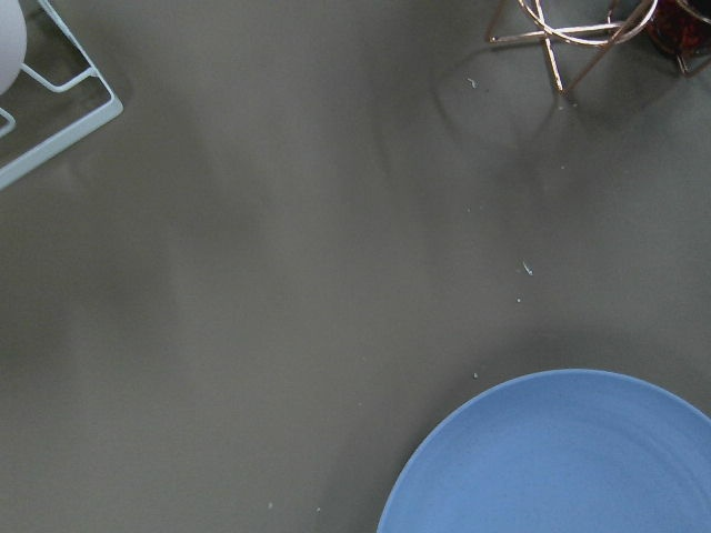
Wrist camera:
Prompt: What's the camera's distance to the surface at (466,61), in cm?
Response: 33.8 cm.

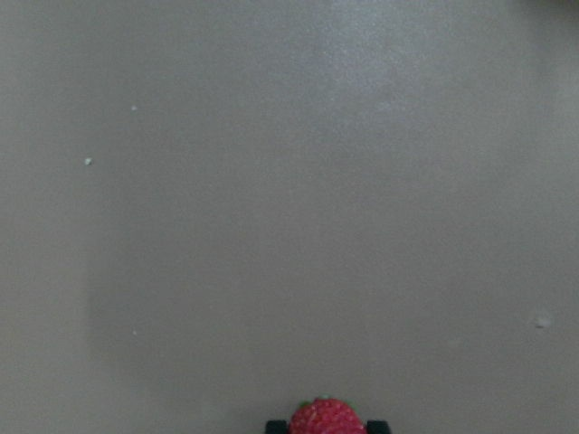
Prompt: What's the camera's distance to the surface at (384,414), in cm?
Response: 16.1 cm.

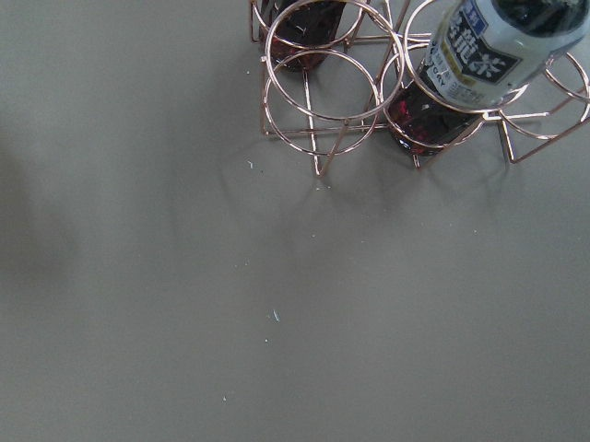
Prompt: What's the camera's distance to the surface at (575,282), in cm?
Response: 37.9 cm.

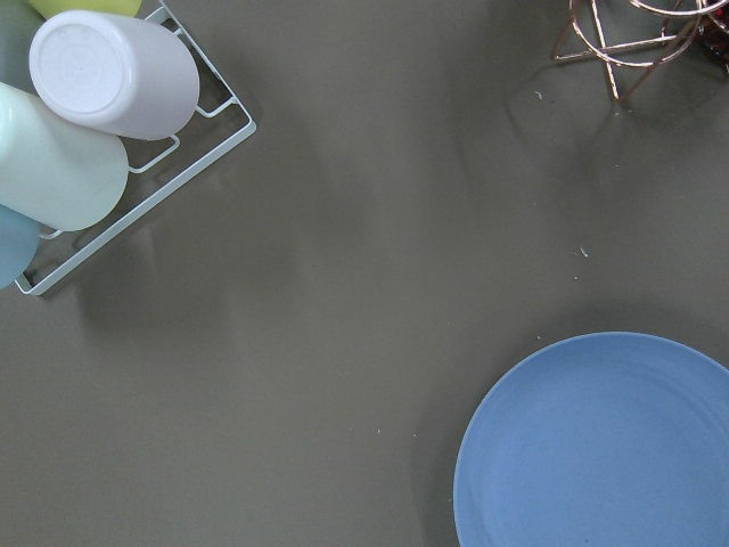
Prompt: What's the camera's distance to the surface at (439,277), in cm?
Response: 40.4 cm.

